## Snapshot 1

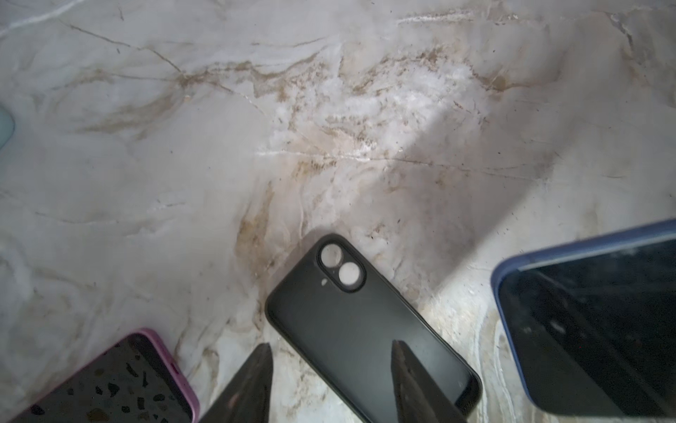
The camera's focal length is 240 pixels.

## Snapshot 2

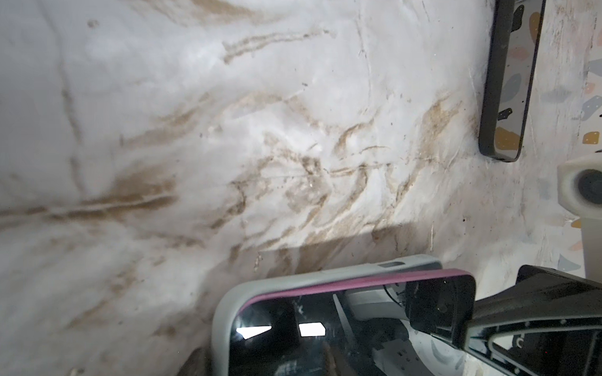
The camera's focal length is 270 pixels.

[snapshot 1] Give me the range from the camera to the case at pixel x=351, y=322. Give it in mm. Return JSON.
{"value_mm": 170}
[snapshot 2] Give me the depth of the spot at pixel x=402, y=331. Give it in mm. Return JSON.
{"value_mm": 142}
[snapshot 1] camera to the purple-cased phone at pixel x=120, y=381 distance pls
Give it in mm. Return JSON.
{"value_mm": 151}
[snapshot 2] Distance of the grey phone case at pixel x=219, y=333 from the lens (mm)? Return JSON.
{"value_mm": 85}
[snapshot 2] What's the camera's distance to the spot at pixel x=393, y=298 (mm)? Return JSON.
{"value_mm": 137}
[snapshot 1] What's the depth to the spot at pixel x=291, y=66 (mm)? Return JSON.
{"value_mm": 192}
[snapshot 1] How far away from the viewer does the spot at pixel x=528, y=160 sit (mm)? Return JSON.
{"value_mm": 193}
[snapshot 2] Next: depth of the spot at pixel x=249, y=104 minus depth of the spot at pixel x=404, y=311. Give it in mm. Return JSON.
{"value_mm": -46}
